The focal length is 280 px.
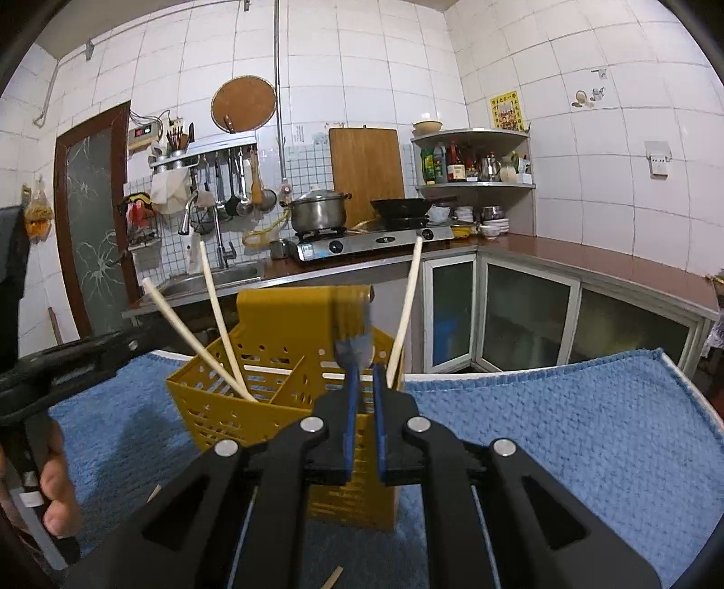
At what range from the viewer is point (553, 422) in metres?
0.22

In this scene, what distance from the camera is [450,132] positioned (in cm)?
131.4

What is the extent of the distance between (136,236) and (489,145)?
2.03m

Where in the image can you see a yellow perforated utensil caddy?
[272,390]

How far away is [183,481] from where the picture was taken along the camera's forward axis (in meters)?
0.05

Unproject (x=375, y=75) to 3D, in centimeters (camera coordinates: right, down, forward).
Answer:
(7.9, -139.9, 134.4)

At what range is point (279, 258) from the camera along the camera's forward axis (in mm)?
1335

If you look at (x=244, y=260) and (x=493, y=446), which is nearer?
(x=493, y=446)

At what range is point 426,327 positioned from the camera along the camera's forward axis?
48.18 inches

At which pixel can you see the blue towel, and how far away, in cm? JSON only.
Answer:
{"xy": [566, 431], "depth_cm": 20.6}

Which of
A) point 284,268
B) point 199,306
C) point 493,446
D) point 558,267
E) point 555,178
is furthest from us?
point 555,178

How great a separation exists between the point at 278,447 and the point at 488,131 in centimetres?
168.1

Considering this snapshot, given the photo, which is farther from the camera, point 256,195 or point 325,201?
point 256,195

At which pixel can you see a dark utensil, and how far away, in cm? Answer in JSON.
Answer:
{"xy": [353, 352], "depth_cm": 13.2}

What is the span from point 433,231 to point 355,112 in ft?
2.95

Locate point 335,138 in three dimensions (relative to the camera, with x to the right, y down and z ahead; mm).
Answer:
(-152, -891, 1374)

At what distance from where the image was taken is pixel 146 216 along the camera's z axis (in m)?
1.10

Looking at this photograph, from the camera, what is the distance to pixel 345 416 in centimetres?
8.5

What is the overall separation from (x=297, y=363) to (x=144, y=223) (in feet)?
4.91

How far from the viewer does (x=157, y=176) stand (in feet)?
3.21
